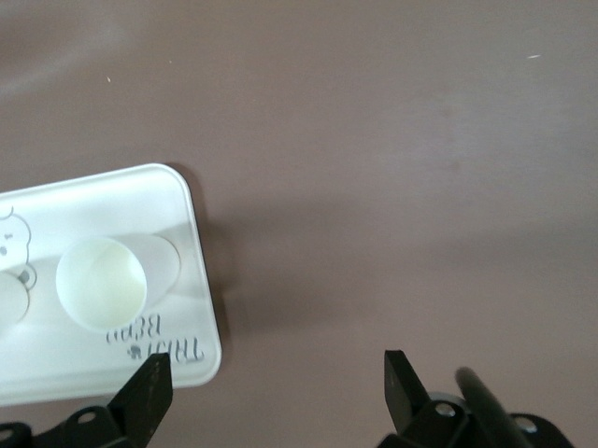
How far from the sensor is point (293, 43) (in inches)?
12.77

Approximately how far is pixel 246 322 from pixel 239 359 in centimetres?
4.1

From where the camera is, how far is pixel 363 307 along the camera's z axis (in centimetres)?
34.4

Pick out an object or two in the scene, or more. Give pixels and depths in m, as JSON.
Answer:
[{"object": "tray", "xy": [93, 205], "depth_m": 0.361}, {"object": "cup", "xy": [101, 283], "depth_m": 0.325}]

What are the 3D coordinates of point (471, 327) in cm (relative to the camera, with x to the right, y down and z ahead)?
(15.8, 9.5, 33.4)

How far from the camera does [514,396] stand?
13.23 inches

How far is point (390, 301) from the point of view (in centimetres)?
34.0

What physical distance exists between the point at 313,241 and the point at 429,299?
120mm

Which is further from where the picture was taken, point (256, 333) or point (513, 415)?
point (256, 333)

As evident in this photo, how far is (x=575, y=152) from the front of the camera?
12.08 inches

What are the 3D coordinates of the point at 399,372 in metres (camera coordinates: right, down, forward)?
(0.035, 0.052, 0.127)

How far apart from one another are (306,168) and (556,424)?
0.33m

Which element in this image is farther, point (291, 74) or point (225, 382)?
point (225, 382)

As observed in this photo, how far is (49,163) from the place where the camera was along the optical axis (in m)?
0.37

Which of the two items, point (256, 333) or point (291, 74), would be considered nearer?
point (291, 74)

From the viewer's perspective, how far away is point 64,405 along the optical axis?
0.39 m

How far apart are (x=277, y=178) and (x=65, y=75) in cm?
23.4

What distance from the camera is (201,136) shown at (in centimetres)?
34.4
